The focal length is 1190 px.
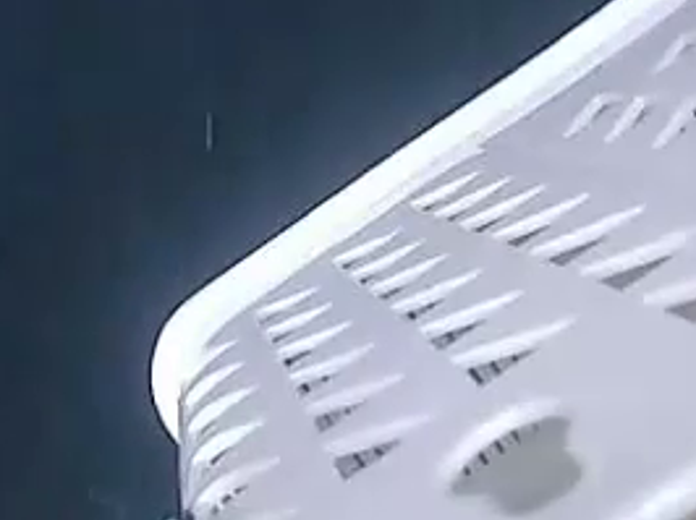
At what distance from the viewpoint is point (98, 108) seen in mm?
229

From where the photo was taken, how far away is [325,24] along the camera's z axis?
231 millimetres

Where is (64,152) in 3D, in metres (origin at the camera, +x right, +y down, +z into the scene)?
(-0.054, -0.020, 0.229)

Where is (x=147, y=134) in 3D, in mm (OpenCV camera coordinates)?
(-38, -24, 230)

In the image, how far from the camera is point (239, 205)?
232mm

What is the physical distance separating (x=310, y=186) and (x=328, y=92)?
0.059 feet

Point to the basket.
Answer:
(692,299)

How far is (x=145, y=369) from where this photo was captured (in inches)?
9.13

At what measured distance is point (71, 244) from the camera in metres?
0.230

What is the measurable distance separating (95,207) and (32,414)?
1.67 inches

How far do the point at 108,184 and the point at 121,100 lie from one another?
16 mm

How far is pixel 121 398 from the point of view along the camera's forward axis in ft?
0.760

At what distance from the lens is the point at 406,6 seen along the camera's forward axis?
232 mm

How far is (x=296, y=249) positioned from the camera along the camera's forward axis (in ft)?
0.746

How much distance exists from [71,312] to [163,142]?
37mm
